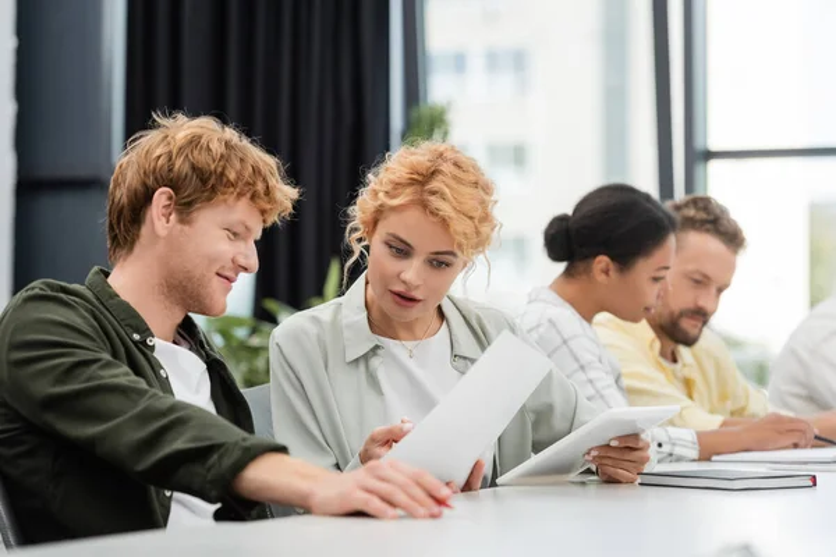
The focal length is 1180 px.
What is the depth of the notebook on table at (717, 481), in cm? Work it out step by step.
Opposite edges: (638, 480), (817, 480)
Real size ~ 29.7 cm
Apparent size = 817 - 638 = 179 px
Depth = focal length * real size / apparent size = 1180 * 29.7 / 179 = 195.8 cm
